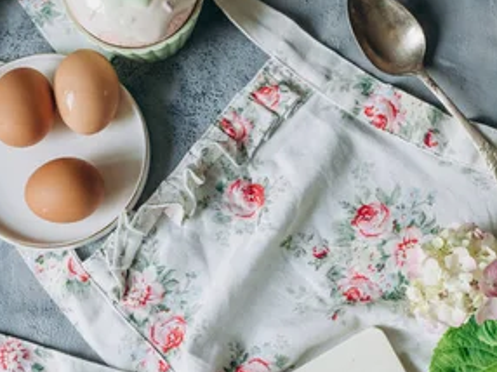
Input: Is the breadth of the brown egg at (87,91) smaller than 2 inches?
Output: Yes.
